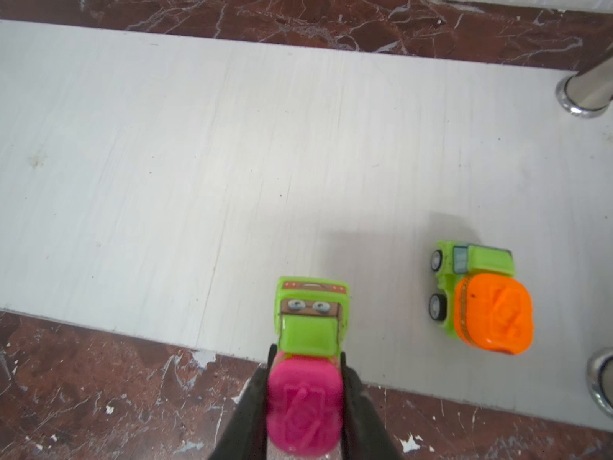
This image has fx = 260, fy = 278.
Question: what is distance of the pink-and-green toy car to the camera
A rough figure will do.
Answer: ~0.08 meters.

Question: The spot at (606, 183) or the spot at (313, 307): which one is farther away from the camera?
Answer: The spot at (606, 183).

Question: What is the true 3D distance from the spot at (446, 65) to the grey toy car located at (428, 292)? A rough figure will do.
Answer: Not in frame.

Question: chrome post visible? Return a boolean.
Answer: True

